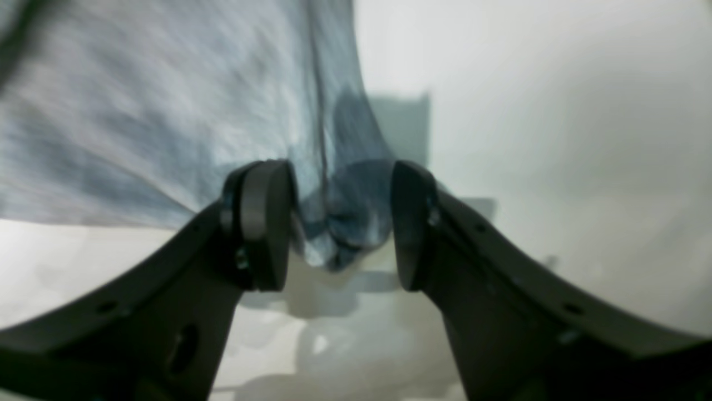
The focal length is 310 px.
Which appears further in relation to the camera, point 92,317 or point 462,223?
point 462,223

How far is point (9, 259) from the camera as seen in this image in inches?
5.70

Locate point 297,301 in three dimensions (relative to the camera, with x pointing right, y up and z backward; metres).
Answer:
(-0.032, -0.054, -0.164)

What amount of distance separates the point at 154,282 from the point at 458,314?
70 millimetres

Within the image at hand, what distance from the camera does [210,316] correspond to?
77 millimetres

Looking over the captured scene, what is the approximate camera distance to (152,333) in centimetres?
5.7

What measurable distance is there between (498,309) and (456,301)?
0.02 m

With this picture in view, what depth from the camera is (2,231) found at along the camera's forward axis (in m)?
0.14

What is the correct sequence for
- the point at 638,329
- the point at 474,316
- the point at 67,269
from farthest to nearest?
the point at 67,269
the point at 474,316
the point at 638,329

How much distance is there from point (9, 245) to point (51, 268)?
20mm

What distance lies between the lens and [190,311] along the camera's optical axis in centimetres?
6.9

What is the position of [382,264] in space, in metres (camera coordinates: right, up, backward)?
(0.013, -0.033, -0.157)

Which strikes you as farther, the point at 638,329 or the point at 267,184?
the point at 267,184

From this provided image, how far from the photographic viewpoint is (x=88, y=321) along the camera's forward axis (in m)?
0.05

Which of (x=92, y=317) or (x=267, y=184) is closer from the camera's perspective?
(x=92, y=317)

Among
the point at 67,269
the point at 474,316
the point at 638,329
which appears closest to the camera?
the point at 638,329

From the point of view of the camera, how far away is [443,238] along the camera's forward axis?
0.08 metres

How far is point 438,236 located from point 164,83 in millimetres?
116

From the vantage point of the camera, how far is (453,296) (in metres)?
0.08

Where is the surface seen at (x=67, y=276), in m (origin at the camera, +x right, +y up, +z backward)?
(-0.146, -0.038, -0.151)

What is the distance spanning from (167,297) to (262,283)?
32mm

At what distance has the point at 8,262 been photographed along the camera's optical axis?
0.476ft
